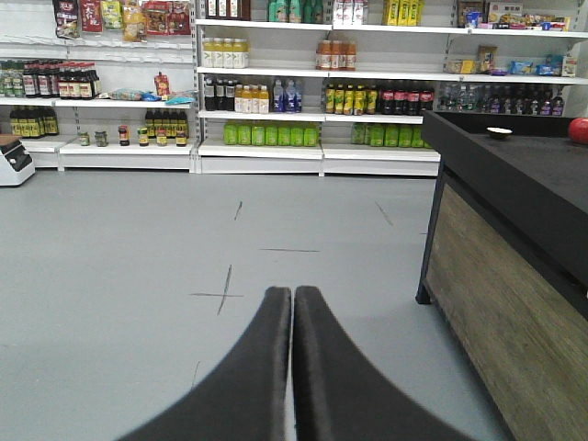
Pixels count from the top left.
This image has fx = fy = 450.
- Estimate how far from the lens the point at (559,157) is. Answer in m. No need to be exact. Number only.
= 1.3
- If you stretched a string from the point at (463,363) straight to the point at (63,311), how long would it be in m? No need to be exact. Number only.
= 1.4
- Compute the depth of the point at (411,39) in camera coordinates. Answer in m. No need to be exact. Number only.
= 3.3
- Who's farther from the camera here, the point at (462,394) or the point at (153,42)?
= point at (153,42)
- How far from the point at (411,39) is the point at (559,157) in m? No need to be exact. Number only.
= 2.2
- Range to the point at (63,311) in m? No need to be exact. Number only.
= 1.7
